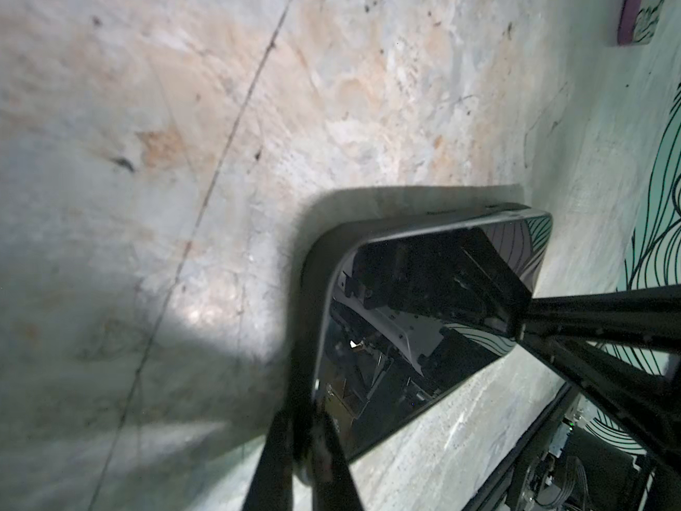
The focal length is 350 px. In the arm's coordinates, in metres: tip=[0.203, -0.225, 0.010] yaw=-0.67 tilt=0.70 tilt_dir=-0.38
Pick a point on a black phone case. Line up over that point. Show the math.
Black phone case: pixel (311, 318)
Spot straight below the gripper: (281, 415)
Gap right in the picture ≈ 0.004 m
Gap up in the picture ≈ 0.030 m
Picture right, in the arm's axes = (cos(yaw), sin(yaw)) = (cos(-0.67), sin(-0.67)) = (0.784, -0.621)
Picture up, in the arm's axes = (-sin(yaw), cos(yaw)) = (0.621, 0.784)
Move = gap right × picture right + gap up × picture up = 0.004 × (0.784, -0.621) + 0.030 × (0.621, 0.784) = (0.022, 0.021) m
Goal = tip + move = (0.203, -0.225) + (0.022, 0.021) = (0.225, -0.204) m
Length of the move = √(0.022² + 0.021²) = 0.030 m
Lined up before the move (within 0.02 m)? 0.030 ≥ 0.02, so no
